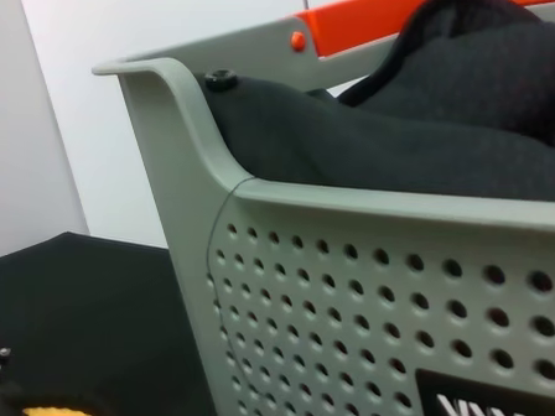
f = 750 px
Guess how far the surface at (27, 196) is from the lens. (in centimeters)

81.4 cm

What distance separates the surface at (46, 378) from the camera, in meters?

0.520 m

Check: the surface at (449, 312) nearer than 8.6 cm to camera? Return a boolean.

false

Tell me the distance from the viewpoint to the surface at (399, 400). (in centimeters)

19.9 cm

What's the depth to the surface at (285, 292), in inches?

8.6 in

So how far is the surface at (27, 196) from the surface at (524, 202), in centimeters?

73.7 cm

